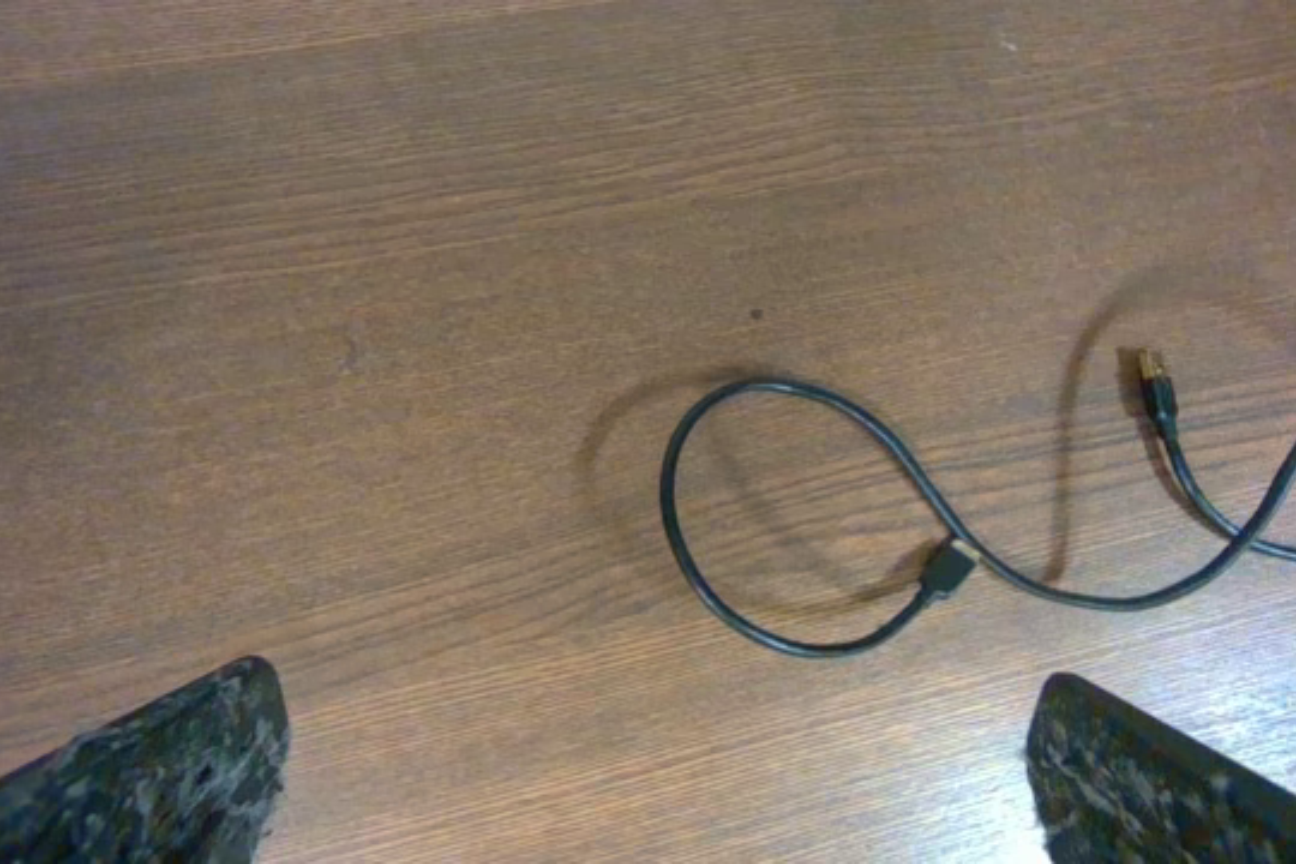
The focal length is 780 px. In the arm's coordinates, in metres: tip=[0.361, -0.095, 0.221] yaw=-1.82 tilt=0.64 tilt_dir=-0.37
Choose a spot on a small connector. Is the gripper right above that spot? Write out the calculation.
Small connector: pixel (956, 560)
Going straight down, the gripper lands at: (621, 616)
Gap right in the picture ≈ 0.143 m
Gap up in the picture ≈ 0.024 m
Picture right, in the arm's axes = (cos(yaw), sin(yaw)) = (cos(-1.82), sin(-1.82)) = (-0.247, -0.969)
Picture up, in the arm's axes = (-sin(yaw), cos(yaw)) = (0.969, -0.247)
Move = gap right × picture right + gap up × picture up = 0.143 × (-0.247, -0.969) + 0.024 × (0.969, -0.247) = (-0.012, -0.144) m
Target = tip + move = (0.361, -0.095) + (-0.012, -0.144) = (0.349, -0.239) m
Length of the move = √((-0.012)² + (-0.144)²) = 0.144 m
Lined up (within 0.02 m)? 0.144 ≥ 0.02, so no
